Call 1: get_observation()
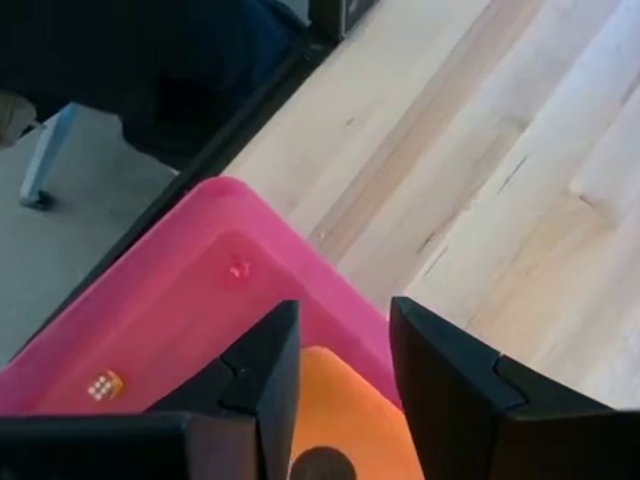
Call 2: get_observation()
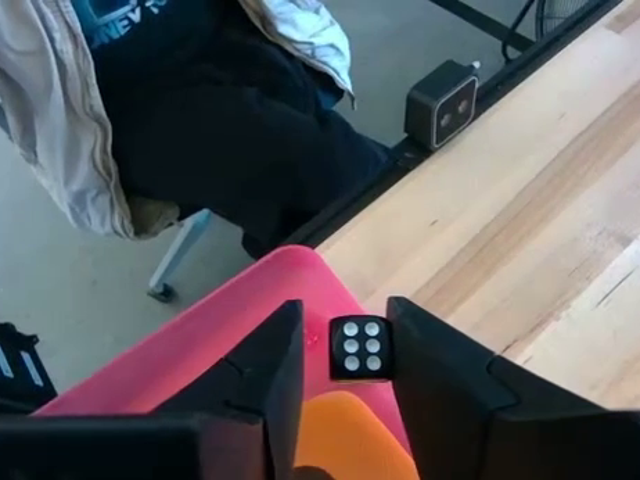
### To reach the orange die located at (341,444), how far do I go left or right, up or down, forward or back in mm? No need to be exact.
3 millimetres left; 35 millimetres down; 3 millimetres back.

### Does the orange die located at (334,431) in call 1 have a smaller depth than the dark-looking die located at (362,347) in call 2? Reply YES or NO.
NO.

